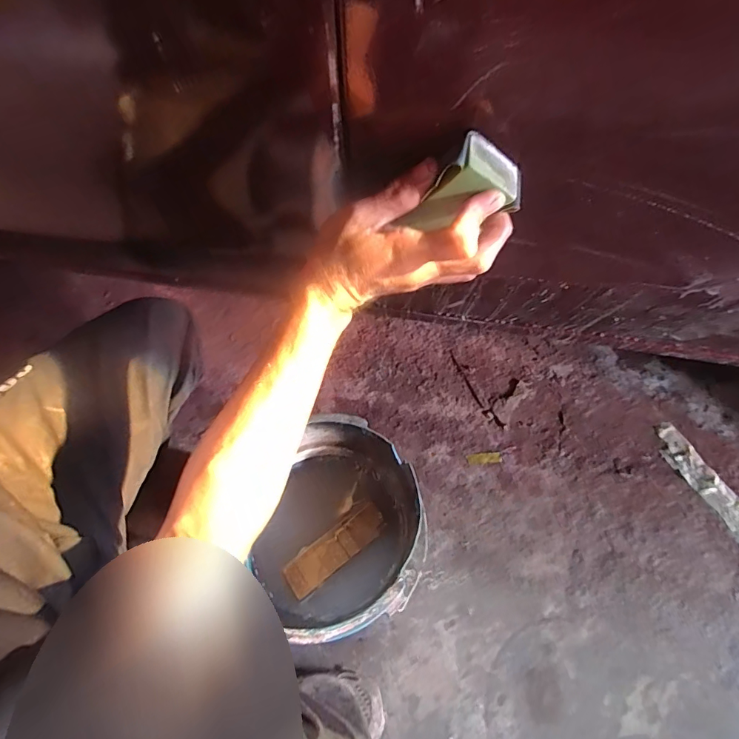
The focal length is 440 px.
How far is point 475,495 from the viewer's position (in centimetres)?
77.6

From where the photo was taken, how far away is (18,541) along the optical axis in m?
0.32

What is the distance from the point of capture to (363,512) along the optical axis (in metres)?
0.65

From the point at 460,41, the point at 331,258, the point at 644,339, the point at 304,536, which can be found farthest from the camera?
the point at 304,536

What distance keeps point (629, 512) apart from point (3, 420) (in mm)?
910

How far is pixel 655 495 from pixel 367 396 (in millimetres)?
541

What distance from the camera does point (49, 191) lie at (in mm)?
879

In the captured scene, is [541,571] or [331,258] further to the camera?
[541,571]

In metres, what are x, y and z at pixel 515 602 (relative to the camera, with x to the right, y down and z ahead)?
(0.228, 0.363, 0.688)

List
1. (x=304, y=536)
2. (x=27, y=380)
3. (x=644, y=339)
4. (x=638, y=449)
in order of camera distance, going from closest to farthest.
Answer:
1. (x=27, y=380)
2. (x=644, y=339)
3. (x=304, y=536)
4. (x=638, y=449)

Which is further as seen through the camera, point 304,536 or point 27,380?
point 304,536

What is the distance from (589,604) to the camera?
0.69m

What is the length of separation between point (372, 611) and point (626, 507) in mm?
525

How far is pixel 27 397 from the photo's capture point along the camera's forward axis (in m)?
0.49

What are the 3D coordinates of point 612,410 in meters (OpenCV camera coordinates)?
(0.468, 0.079, 0.850)

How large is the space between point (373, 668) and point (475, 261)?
1.963ft

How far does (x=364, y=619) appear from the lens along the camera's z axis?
0.47m

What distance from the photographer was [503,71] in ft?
1.82

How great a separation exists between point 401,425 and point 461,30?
669 mm

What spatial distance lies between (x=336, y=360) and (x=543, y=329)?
44.6cm

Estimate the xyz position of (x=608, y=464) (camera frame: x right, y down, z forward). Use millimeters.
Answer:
(434, 173, 802)

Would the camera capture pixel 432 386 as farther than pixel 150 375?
Yes

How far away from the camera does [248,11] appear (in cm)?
46.0
